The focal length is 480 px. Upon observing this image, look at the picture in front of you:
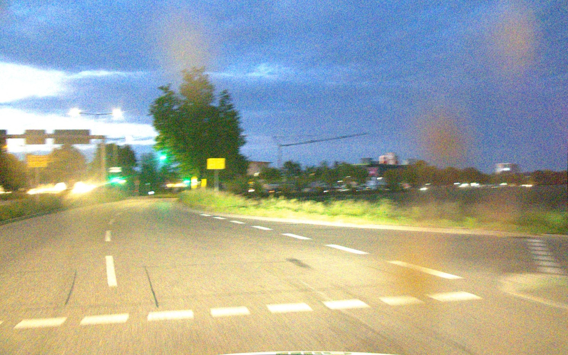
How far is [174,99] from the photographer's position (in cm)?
4158

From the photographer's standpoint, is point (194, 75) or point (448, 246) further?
point (194, 75)

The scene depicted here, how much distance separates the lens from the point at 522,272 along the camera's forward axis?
7553mm

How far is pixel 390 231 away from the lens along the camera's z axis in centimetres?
1433

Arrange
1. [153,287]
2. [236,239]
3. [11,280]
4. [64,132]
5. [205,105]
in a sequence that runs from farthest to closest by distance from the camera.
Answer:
[64,132] > [205,105] > [236,239] > [11,280] > [153,287]

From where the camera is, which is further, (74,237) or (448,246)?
(74,237)

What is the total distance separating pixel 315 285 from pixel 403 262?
247 centimetres

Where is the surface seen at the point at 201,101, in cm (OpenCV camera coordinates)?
(-723, -577, 3943)

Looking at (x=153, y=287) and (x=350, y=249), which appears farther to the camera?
(x=350, y=249)

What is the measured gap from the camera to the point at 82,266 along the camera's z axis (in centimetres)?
887

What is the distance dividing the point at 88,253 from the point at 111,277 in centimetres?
313

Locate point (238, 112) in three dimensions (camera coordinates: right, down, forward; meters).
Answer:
(-4.27, -5.07, 40.63)

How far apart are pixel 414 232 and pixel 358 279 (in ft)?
22.9

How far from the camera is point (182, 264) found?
9.00m

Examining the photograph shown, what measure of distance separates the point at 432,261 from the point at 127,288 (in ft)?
17.2

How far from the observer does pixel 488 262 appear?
8514mm

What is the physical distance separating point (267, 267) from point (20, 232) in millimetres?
10994

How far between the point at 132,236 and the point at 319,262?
23.8 ft

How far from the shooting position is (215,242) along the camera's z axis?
12225 mm

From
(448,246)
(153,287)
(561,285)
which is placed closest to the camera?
(561,285)

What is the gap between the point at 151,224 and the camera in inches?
722

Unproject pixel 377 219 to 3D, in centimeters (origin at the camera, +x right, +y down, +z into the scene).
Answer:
(297, 143, 1586)

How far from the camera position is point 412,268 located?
26.3ft
